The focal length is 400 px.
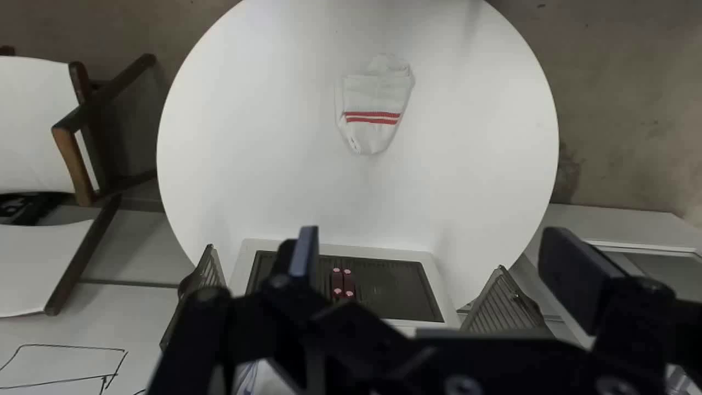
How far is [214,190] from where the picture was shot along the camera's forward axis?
955 mm

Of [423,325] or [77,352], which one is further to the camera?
[77,352]

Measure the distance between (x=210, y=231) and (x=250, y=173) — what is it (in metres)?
0.197

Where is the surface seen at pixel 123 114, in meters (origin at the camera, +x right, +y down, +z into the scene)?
(-0.907, -0.335, 1.602)

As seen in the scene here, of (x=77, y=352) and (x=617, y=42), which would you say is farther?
(x=617, y=42)

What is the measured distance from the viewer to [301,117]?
87.9 centimetres

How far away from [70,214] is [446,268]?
151.0 cm

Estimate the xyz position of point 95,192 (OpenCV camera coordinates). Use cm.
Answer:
(-77.7, -1.7, 122.1)

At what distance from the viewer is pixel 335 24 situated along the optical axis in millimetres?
800

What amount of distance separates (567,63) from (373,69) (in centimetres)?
103.4

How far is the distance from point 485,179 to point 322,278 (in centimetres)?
45.3

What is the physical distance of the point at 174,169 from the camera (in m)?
0.926

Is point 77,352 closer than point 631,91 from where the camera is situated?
Yes

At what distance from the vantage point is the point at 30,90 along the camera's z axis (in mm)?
1215

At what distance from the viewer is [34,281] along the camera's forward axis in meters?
1.223

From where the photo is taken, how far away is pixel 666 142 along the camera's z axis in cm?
163.9

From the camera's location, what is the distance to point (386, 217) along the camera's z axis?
0.999 meters
